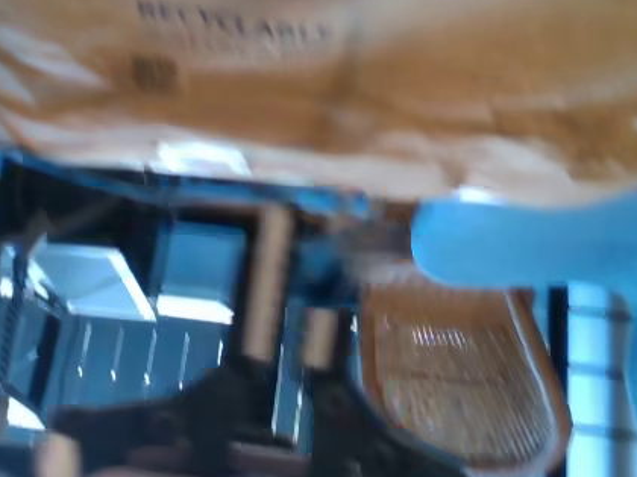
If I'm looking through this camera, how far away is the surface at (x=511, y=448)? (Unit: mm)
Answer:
2122 mm.
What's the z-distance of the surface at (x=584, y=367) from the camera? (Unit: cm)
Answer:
The depth is 230.4 cm.
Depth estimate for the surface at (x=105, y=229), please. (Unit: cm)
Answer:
Roughly 171.4 cm.
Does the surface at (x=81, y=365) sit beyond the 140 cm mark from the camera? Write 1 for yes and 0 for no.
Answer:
1
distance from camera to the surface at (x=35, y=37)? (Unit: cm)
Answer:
Roughly 44.4 cm from the viewpoint.
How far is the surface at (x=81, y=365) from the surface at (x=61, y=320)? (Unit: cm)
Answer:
Around 42.3 cm, point to point.
